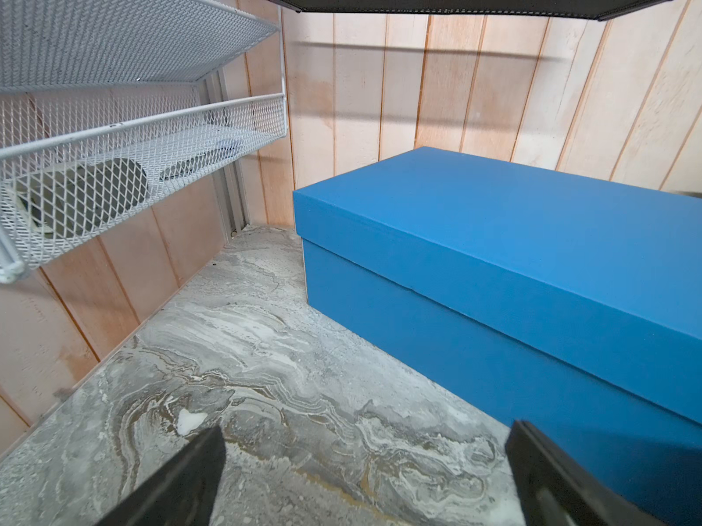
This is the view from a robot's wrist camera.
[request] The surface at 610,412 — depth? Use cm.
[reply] The surface at 610,412 sits about 16.1cm away.
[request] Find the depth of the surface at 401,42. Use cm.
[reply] The depth is 36.7cm.
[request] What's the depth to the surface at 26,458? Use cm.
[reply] That's 20.6cm.
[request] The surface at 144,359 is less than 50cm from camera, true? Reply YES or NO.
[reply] YES
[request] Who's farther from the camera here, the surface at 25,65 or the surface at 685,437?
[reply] The surface at 25,65 is further away.
